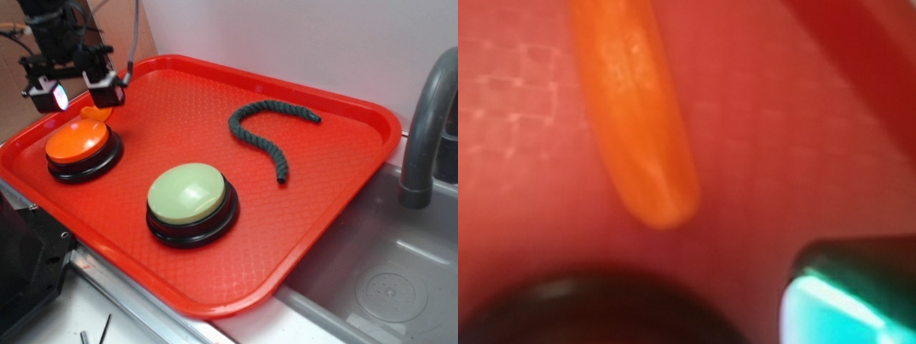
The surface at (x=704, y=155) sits 12.7 centimetres from the camera.
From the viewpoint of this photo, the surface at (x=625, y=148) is 11.5 centimetres away.
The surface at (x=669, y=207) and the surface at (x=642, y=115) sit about 2.4 centimetres from each other.
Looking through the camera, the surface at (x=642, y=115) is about 11.4 centimetres away.
